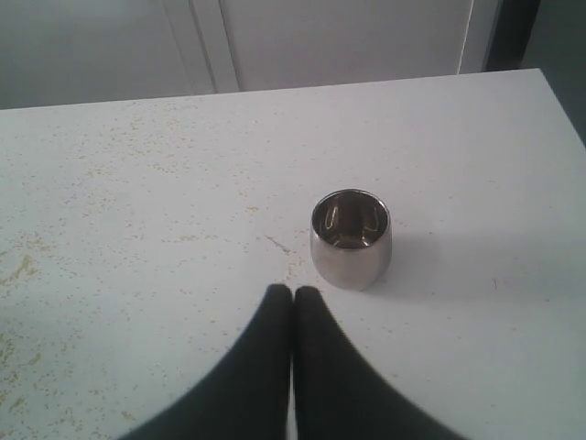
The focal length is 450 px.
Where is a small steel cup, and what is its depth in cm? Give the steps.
Position in the image: (351, 219)
Edges: (351, 189), (351, 289)
Apparent size = 289 − 189 = 100 px
Physical size ≈ 9.5 cm
Depth = focal length × physical size / apparent size = 450 × 9.5 / 100 = 42.8 cm
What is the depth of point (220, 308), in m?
0.442
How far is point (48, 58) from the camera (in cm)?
97.1
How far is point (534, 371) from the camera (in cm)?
37.0
